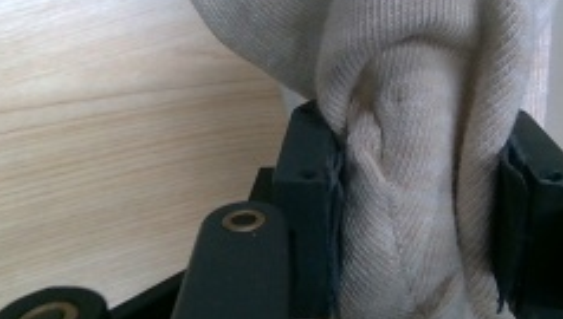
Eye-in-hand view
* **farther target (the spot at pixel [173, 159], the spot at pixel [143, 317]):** The spot at pixel [173, 159].
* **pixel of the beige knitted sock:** [410, 64]
